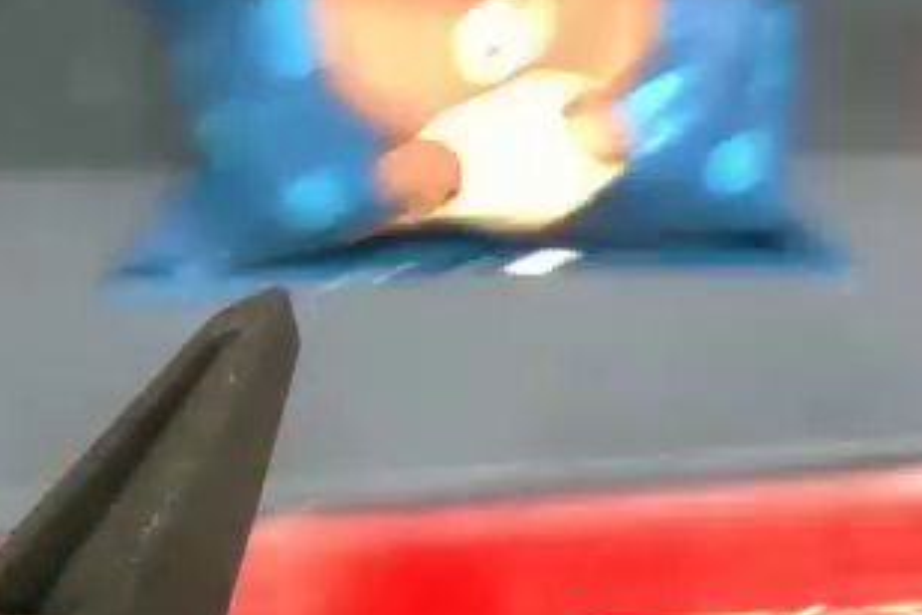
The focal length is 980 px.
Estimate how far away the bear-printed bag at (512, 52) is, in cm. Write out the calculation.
True span ≈ 17.0 cm
Endpoints: (168, 52), (798, 52)
Span in pixels = 798 - 168 = 630 px
Distance from the camera = focal length * true span / span in pixels = 980 * 17.0 / 630 = 26.4 cm
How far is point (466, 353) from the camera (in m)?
0.27
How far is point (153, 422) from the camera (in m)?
0.09
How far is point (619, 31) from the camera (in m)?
0.26
